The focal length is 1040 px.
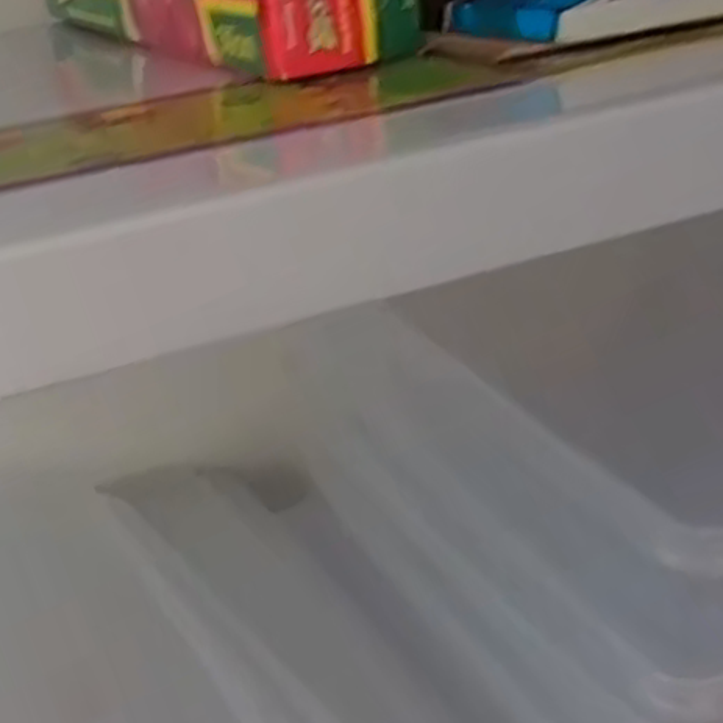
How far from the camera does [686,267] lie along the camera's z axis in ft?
2.466

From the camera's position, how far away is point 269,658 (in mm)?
481

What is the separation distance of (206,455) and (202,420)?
0.022m

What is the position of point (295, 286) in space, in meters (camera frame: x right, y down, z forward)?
(-0.013, -0.015, 0.204)

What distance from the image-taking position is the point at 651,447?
0.814m

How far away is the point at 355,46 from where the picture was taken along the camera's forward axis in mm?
286

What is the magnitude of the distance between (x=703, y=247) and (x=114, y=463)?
1.366ft

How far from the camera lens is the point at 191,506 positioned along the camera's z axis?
66.2cm

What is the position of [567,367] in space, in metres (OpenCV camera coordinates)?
(0.152, 0.003, 0.840)

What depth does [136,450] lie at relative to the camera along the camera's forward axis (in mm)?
667

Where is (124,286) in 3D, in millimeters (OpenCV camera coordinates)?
(-47, -15, 197)

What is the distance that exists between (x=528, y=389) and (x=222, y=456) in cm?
29.7

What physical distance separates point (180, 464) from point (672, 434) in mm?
360

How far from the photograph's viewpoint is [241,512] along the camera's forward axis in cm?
66.2

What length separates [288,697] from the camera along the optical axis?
46.3cm

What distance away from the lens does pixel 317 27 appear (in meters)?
0.280
